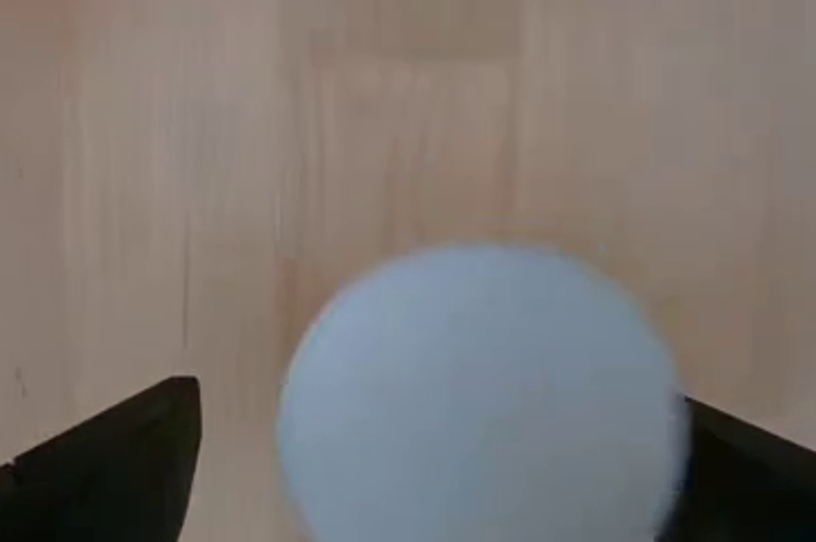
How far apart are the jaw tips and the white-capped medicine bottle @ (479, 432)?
1.2 inches.

